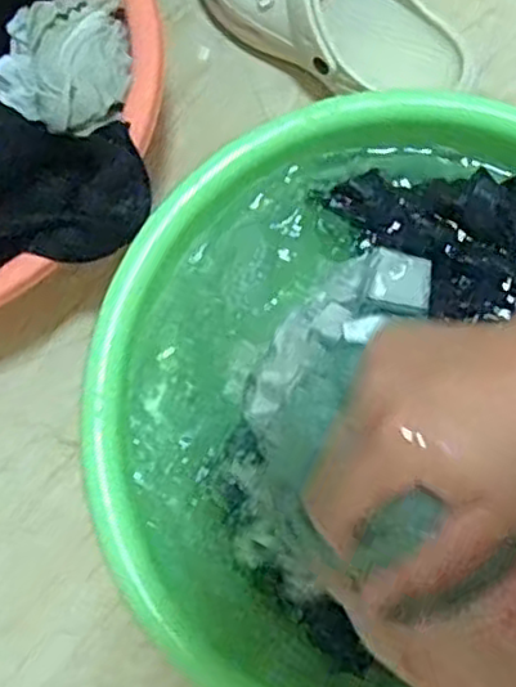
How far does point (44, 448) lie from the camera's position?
61.6 cm

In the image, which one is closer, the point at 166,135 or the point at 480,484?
the point at 480,484

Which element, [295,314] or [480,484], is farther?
[295,314]

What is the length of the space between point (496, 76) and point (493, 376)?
1.299 feet

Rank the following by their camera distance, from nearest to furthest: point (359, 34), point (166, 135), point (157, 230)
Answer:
1. point (157, 230)
2. point (359, 34)
3. point (166, 135)

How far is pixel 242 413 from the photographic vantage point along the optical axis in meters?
0.521

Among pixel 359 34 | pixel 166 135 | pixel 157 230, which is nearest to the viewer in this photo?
pixel 157 230

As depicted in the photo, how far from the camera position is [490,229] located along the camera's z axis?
0.514 m

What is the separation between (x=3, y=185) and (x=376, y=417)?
0.301 m

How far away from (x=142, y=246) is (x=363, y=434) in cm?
23.6

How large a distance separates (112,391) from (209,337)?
0.065 meters

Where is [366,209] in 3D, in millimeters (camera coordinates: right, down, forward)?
(70, -88, 524)

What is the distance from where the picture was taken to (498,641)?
0.329 m

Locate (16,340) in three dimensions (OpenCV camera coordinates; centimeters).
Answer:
(-17.0, -0.7, 62.8)

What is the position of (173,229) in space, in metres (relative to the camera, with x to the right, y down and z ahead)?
(-0.050, -0.070, 0.503)

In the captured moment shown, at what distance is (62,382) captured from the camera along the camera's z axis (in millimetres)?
621

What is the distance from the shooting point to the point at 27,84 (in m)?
0.551

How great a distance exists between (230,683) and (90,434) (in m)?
0.147

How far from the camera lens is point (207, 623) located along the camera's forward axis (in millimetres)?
472

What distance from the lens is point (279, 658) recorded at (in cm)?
47.5

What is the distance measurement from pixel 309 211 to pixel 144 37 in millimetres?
159

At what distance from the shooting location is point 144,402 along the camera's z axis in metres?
0.509
